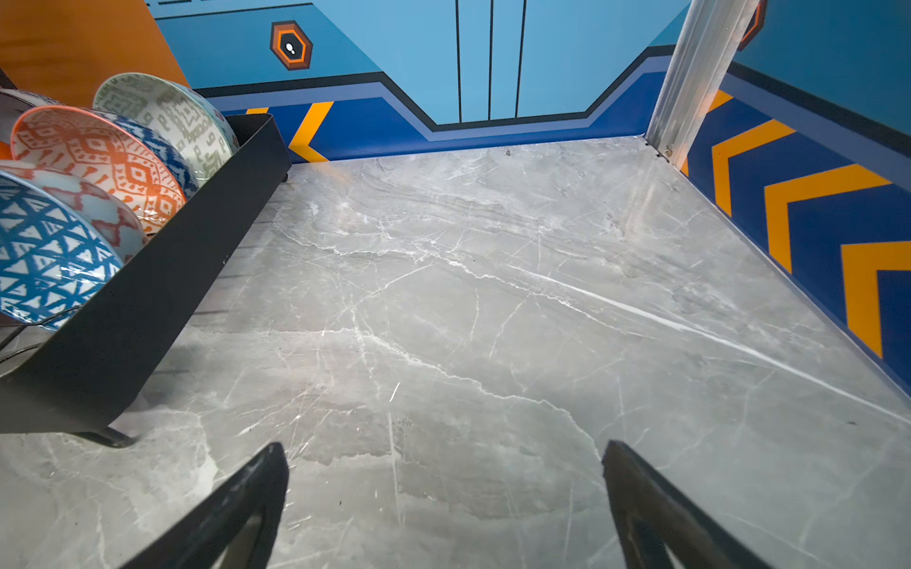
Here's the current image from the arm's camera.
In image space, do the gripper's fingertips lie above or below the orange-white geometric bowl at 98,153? below
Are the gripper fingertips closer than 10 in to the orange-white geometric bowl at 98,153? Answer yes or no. no
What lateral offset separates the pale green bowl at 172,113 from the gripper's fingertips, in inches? left by 10.3 in
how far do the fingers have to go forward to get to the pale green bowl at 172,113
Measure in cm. 28.7 cm
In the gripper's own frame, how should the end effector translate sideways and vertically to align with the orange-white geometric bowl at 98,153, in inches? left by 10.8 in, then up by 2.1 in
